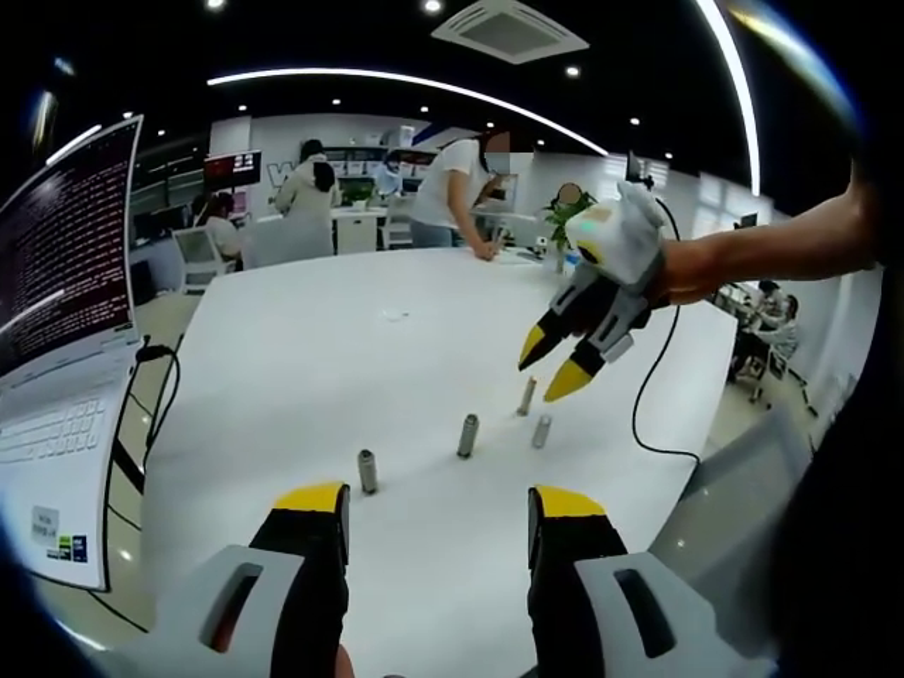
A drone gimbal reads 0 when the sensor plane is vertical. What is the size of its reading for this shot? 28°
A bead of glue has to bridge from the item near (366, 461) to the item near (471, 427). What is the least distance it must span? 9.5 cm
